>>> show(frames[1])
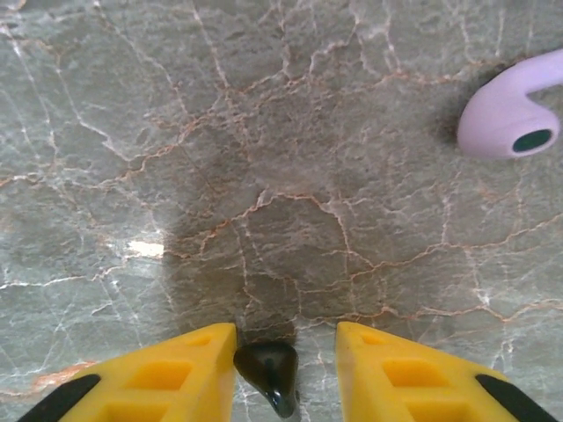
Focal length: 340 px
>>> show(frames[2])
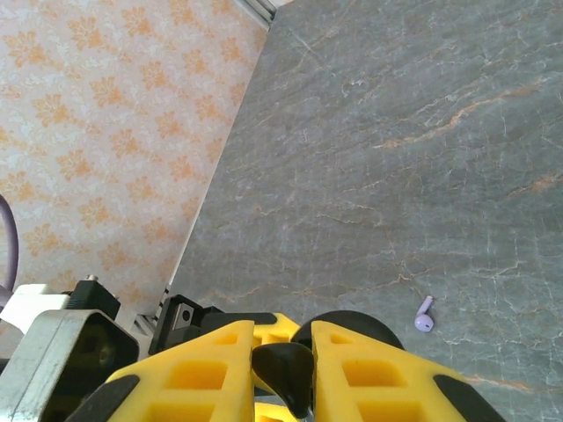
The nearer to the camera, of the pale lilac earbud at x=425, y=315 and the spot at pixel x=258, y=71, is the pale lilac earbud at x=425, y=315.
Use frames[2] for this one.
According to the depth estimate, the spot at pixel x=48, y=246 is 0.603 m from the camera.
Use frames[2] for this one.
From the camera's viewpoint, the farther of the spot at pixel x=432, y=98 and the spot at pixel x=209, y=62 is the spot at pixel x=209, y=62.
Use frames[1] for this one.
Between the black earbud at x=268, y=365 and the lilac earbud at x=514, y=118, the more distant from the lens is the black earbud.
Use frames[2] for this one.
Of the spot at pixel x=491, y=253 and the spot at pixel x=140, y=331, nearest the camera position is the spot at pixel x=491, y=253.
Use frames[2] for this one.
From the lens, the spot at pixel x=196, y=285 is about 0.613 m away.
